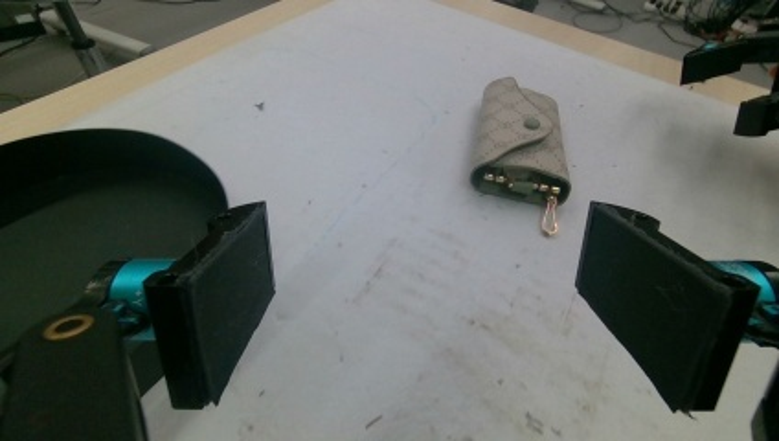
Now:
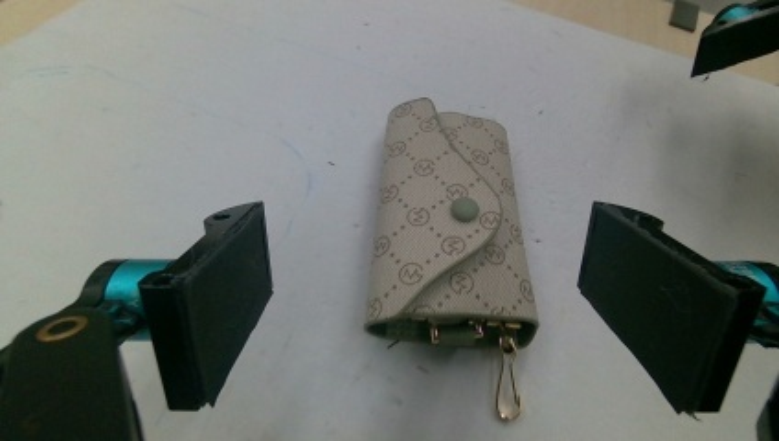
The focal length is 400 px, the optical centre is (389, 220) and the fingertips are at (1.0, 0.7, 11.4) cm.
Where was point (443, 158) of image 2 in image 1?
[520, 103]
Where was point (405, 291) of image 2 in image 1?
[497, 151]
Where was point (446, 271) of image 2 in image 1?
[520, 146]
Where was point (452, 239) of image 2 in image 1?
[524, 134]
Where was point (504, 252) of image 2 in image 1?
[553, 150]
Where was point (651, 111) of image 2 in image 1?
[658, 114]
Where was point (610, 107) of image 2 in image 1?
[629, 109]
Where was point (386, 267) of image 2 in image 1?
[487, 143]
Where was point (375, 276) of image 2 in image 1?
[479, 149]
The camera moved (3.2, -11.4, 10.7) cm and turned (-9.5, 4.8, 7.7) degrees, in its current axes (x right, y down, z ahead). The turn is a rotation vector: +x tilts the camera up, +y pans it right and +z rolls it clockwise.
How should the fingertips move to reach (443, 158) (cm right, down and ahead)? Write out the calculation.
In image 1: (520, 103)
Lens distortion: small
Without the rotation = (520, 103) rotated by (9.5, -4.8, -7.7) degrees = (469, 15)
Shift in y = 15 - 158 = -143 px
Pixels from centre = 15 - 220 = -205 px
Depth = (focal length * move down - pixels from centre * move ahead) / shift = (400 * (-11.4) - (-205) * 10.7) / (-143) = (-4560 - (-2193.5)) / (-143) = -2366.5 / (-143) = 16.5 cm
Right of the camera = (x - centre x) * depth / focal length = (443 - 389) * 16.5 / 400 = 2.2 cm
Down from the camera = (y - centre y) * depth / focal length = (158 - 220) * 16.5 / 400 = -2.6 cm
From the fingertips = (right, down, depth) - fingertips = (2.2, -2.6, 16.5) - (1.0, 0.7, 11.4) = (1.2, -3.3, 5.1) cm
Between the fingers? no
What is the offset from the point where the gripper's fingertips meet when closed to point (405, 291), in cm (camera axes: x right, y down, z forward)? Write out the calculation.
In image 1: (497, 151)
Lens distortion: small
Without the rotation = (497, 151) rotated by (9.5, -4.8, -7.7) degrees = (451, 70)
Shift in y = 70 - 291 = -221 px
Pixels from centre = 70 - 220 = -150 px
Depth = (focal length * move down - pixels from centre * move ahead) / shift = (400 * (-11.4) - (-150) * 10.7) / (-221) = (-4560 - (-1605)) / (-221) = -2955 / (-221) = 13.4 cm
Right of the camera = (x - centre x) * depth / focal length = (405 - 389) * 13.4 / 400 = 0.5 cm
Down from the camera = (y - centre y) * depth / focal length = (291 - 220) * 13.4 / 400 = 2.4 cm
From the fingertips = (right, down, depth) - fingertips = (0.5, 2.4, 13.4) - (1.0, 0.7, 11.4) = (-0.5, 1.7, 2.0) cm
Between the fingers? no
